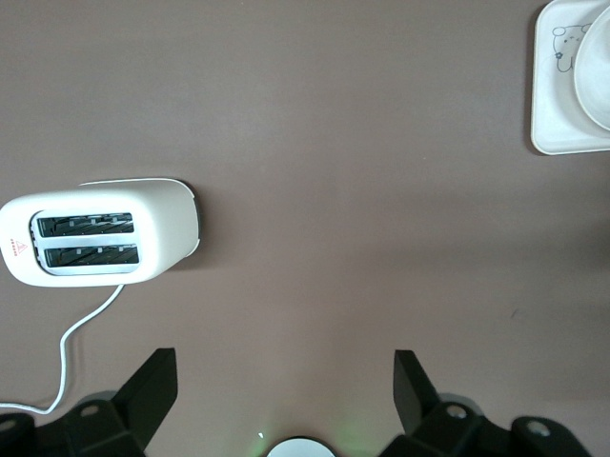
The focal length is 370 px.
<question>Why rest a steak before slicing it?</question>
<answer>So it keeps more of its juices</answer>
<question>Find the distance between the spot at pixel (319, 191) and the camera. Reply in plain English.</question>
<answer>61.1cm, roughly.</answer>
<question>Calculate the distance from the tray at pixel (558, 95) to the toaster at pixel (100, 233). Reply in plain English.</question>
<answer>The distance is about 69.6cm.</answer>
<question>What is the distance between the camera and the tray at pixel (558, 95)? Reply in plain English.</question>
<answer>About 56.1cm from the camera.</answer>
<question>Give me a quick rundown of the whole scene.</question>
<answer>A plain brownish-grey surface holds a white two-slot appliance with a cord on the left and a white tray with a round white dish on it at the top right. Black gripper parts show at the bottom corners, with part of a white rounded object between them at the bottom edge. Most of the surface in the middle is clear.</answer>
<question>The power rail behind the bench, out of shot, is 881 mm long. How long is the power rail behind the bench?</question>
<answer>881 mm</answer>
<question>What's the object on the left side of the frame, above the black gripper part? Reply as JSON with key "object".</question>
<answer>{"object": "toaster"}</answer>
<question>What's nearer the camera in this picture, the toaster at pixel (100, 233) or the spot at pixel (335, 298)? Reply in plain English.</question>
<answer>The toaster at pixel (100, 233), by the look of it.</answer>
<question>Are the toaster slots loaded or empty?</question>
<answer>Both slots look empty.</answer>
